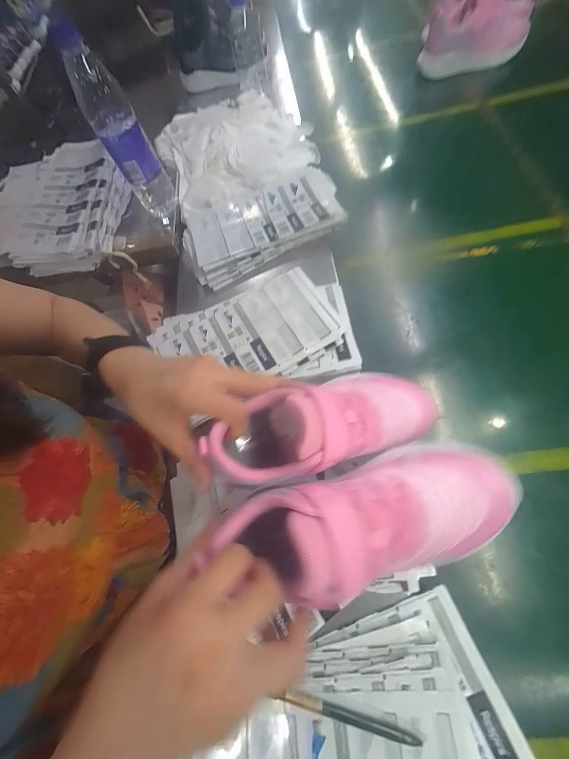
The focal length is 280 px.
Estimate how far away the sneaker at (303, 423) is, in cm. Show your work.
Opposite edges: (207, 461), (423, 388)
True size across the view ≈ 20.4 cm
Apparent size = sqrt((423 - 207)^2 + (461 - 388)^2) = 228 px
Distance from the camera = focal length * true size / apparent size = 280 * 20.4 / 228 = 25.1 cm
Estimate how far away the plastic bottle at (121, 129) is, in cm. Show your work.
Opposite edges: (51, 15), (174, 221)
True size across the view ≈ 37.9 cm
Apparent size = sqrt((174 - 51)^2 + (221 - 15)^2) = 240 px
Distance from the camera = focal length * true size / apparent size = 280 * 37.9 / 240 = 44.2 cm
